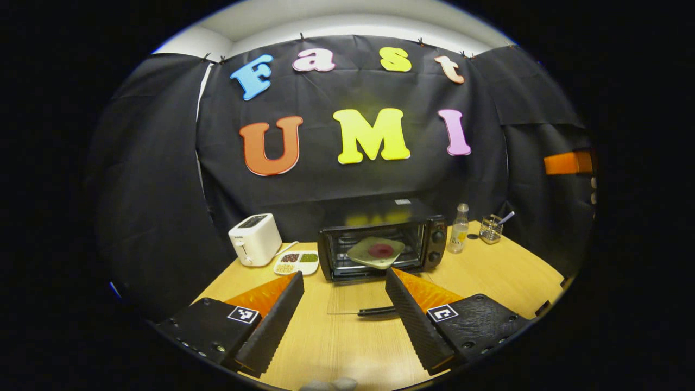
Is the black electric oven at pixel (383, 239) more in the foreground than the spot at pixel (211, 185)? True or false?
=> true
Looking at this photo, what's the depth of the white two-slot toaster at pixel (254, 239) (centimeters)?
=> around 44.2 centimeters
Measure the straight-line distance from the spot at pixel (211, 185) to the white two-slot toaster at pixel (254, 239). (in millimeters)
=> around 436 millimeters
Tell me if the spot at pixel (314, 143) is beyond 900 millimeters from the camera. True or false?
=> false
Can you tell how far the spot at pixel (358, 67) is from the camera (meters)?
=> around 0.630 meters
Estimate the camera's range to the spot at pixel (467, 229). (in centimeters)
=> around 42.6 centimeters
